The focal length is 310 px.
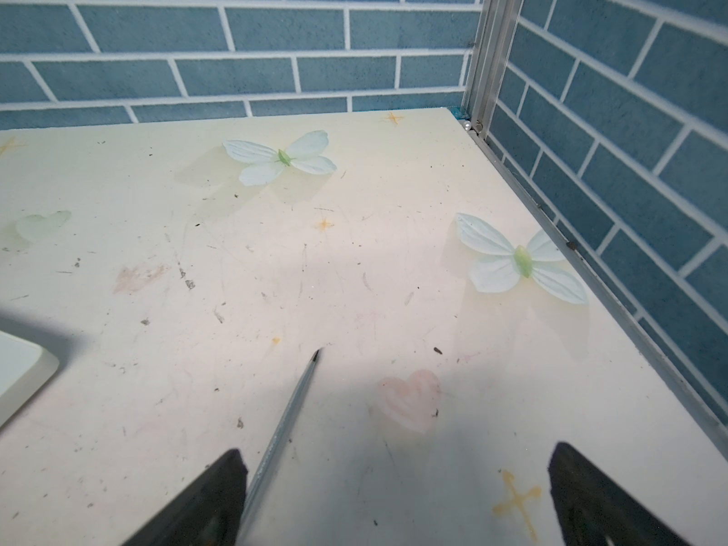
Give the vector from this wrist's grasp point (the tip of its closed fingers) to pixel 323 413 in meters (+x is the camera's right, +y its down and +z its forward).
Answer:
(-0.029, 0.016, 0.071)

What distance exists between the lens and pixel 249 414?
0.539 feet

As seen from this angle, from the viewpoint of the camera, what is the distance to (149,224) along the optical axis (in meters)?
0.26

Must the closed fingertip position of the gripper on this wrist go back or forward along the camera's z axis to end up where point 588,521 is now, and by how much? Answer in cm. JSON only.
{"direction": "back", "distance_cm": 2.5}

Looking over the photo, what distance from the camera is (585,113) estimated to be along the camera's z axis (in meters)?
0.27

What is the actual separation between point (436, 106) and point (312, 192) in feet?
0.86

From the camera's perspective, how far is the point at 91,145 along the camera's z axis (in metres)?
0.33

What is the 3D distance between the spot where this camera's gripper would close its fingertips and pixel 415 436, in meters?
0.07

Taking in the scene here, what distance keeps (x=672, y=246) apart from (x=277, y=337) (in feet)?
0.95

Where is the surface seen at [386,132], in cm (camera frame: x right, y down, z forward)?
(2.9, -15.0, 35.8)

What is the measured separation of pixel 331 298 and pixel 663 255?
0.25 meters

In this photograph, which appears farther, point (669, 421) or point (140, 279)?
point (140, 279)

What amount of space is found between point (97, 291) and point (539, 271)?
1.011ft

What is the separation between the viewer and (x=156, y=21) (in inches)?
13.15

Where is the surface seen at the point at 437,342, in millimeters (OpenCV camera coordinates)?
(47, 42, 189)

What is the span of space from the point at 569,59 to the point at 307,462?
15.02 inches

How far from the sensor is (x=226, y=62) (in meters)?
0.36

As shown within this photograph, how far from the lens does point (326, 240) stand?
0.808 feet

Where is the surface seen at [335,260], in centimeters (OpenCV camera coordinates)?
(-2.0, -0.7, 23.3)

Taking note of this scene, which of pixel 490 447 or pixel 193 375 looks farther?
pixel 193 375

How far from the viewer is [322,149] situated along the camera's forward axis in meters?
0.33

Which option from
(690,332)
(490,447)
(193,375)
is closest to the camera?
(490,447)

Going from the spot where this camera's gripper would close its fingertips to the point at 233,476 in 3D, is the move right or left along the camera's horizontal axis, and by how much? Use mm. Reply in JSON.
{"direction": "left", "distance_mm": 44}

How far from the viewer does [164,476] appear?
148 mm

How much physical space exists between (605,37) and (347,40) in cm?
25.9

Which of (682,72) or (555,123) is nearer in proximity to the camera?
(682,72)

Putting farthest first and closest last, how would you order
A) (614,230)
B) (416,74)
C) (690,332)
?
(416,74)
(614,230)
(690,332)
